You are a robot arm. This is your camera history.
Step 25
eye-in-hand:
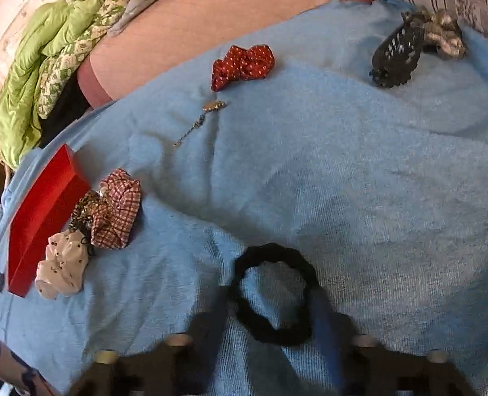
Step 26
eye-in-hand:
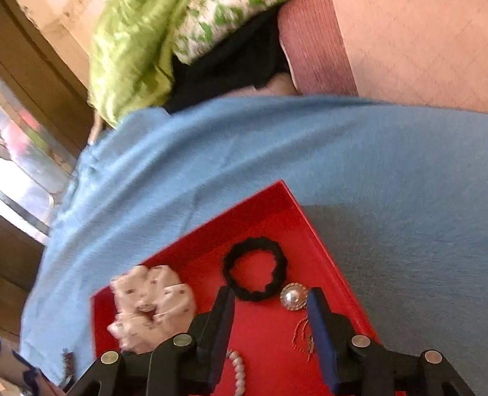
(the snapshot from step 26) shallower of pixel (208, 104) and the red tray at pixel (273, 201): The red tray at pixel (273, 201)
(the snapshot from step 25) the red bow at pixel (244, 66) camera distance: 28 centimeters
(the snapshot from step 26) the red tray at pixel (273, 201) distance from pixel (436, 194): 14 centimeters
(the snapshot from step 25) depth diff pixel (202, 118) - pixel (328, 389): 20 centimeters
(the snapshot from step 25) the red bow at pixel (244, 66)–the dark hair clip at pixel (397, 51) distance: 18 centimeters
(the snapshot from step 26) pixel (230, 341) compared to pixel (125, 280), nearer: Pixel (230, 341)
